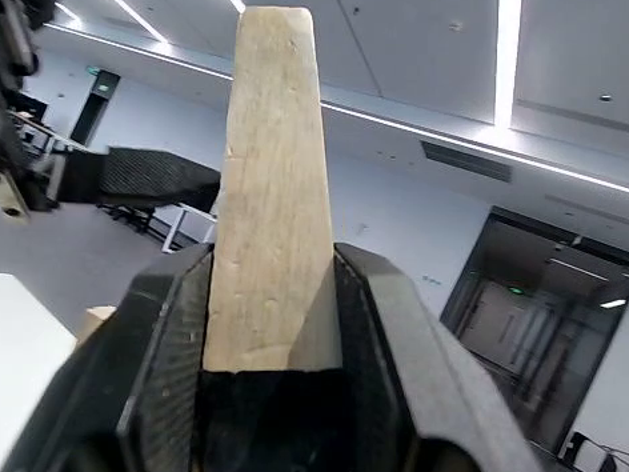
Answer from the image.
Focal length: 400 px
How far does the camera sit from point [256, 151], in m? About 0.108 metres from the camera.
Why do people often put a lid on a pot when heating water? A lid keeps heat and steam in, so the water boils sooner.
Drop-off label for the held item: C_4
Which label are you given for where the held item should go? The drop-off label is C_4.
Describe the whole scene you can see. Your dark gripper is holding a pale wooden piece upright in a bright indoor room with white walls. Strip lights run along the ceiling, and there is a dark-framed doorway on the right. Part of some dark mechanical equipment shows on the left, above a white surface.
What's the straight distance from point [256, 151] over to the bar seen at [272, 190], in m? 0.014 metres or so.
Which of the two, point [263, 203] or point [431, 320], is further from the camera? Looks like point [263, 203].
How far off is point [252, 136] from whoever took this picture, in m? Its depth is about 0.111 metres.
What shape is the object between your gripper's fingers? It is a long, straight-sided rectangular block.
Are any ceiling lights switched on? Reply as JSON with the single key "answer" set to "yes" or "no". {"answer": "yes"}
